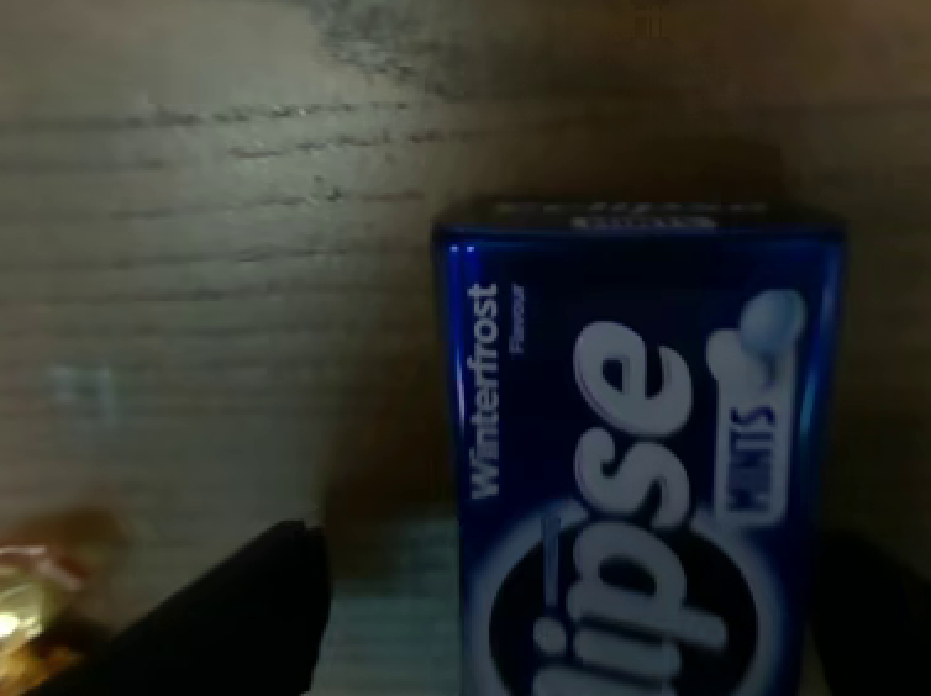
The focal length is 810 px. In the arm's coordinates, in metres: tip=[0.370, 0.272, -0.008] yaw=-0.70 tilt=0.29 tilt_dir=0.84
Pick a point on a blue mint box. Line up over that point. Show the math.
Blue mint box: pixel (640, 445)
Spot straight below the gripper: (580, 527)
Error right in the image ≈ 0.005 m
Error up in the image ≈ 0.019 m
Image right, in the arm's axes = (cos(yaw), sin(yaw)) = (cos(-0.70), sin(-0.70)) = (0.765, -0.644)
Image up, in the arm's axes = (-sin(yaw), cos(yaw)) = (0.644, 0.765)
Move = error right × image right + error up × image up = 0.005 × (0.765, -0.644) + 0.019 × (0.644, 0.765) = (0.016, 0.011) m
Target = tip + move = (0.370, 0.272) + (0.016, 0.011) = (0.386, 0.283) m
Distance to move = √(0.016² + 0.011²) = 0.019 m
Lined up already (within 0.02 m)? 0.019 < 0.02, so yes
